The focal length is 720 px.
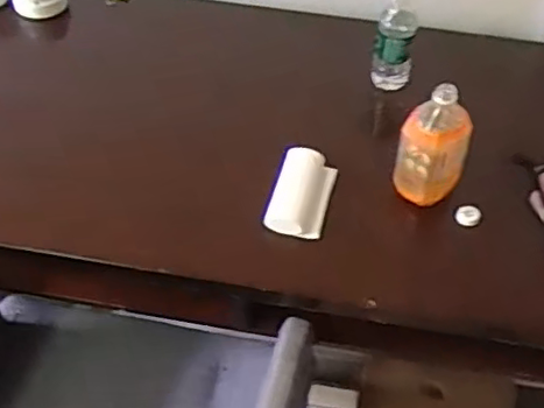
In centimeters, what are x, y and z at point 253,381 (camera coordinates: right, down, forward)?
(-3.2, 30.7, 125.3)

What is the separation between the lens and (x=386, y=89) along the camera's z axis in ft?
4.271

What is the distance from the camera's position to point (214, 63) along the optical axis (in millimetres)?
1428

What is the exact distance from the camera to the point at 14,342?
132.4cm

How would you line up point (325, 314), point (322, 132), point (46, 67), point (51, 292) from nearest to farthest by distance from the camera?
point (325, 314) < point (51, 292) < point (322, 132) < point (46, 67)

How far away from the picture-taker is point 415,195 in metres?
1.104

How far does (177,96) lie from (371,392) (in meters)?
0.663

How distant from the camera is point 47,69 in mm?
1452

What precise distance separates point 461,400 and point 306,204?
0.439 meters

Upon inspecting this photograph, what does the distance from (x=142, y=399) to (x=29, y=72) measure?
67.9cm

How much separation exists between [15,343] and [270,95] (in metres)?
0.650

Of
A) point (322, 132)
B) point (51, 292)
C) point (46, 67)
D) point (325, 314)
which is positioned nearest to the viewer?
point (325, 314)

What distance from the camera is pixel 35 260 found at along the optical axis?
1105mm

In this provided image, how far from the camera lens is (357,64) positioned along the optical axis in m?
1.339

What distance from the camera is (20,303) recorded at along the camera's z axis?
1.352 meters

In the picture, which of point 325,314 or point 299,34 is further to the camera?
point 299,34

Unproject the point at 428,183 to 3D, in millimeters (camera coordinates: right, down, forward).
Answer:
(235, -31, 1072)

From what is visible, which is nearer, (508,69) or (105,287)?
(105,287)

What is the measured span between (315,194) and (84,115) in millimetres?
564

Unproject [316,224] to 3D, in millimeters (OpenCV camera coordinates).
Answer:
(67, 31, 1090)

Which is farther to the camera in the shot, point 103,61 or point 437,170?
point 103,61

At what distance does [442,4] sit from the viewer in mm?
1248

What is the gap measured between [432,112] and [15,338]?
84.3cm
